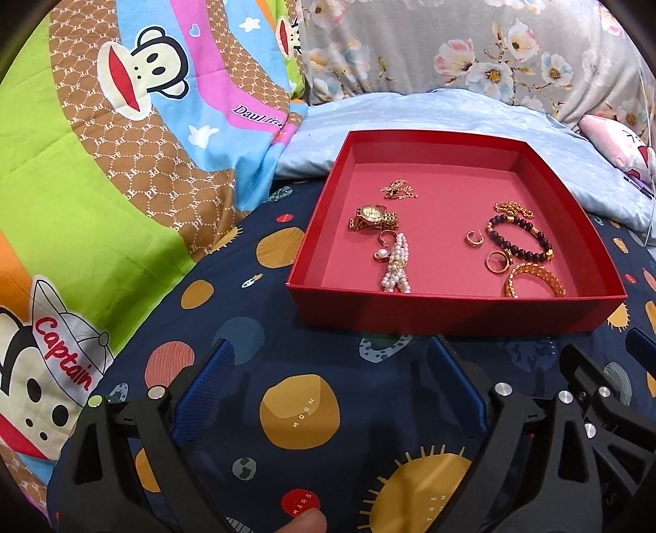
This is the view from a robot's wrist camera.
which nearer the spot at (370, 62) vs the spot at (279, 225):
The spot at (279, 225).
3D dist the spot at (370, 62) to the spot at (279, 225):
966 mm.
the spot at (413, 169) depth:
285 mm.
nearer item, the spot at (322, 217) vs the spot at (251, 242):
The spot at (322, 217).
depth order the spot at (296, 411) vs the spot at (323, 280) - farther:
The spot at (323, 280).
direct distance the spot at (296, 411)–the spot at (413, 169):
287 mm.
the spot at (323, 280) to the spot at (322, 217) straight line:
49 mm.
